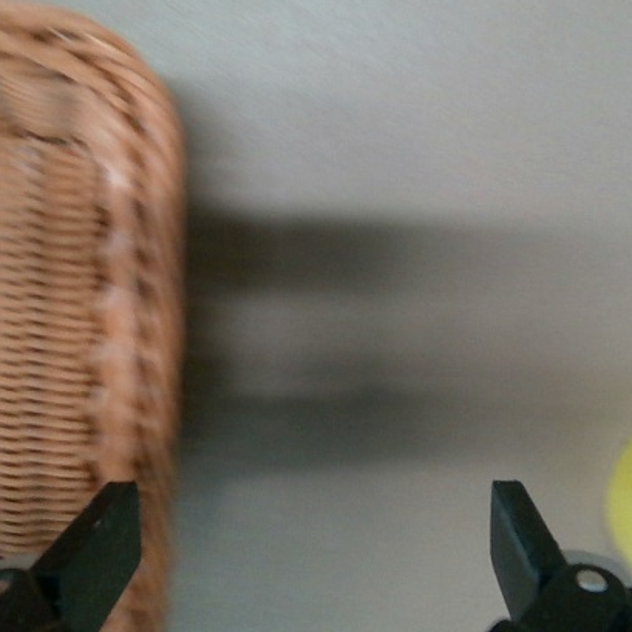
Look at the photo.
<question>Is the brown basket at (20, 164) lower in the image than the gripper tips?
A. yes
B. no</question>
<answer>B</answer>
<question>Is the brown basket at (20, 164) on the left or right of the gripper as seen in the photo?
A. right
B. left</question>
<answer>B</answer>
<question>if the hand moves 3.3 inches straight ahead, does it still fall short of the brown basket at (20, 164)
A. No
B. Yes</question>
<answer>A</answer>
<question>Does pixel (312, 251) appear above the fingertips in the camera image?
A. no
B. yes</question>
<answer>B</answer>
